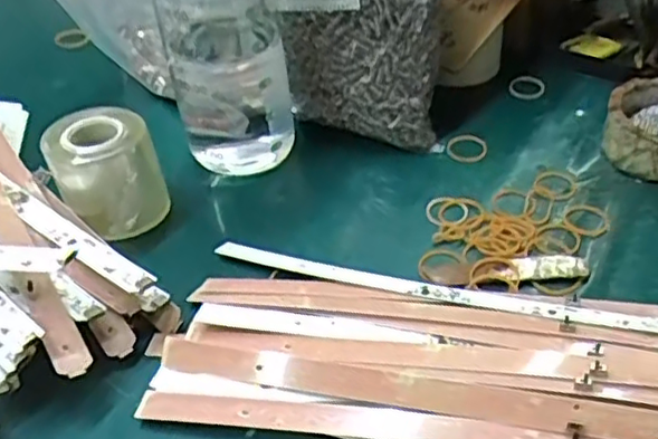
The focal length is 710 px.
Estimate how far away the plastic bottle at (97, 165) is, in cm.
46.7
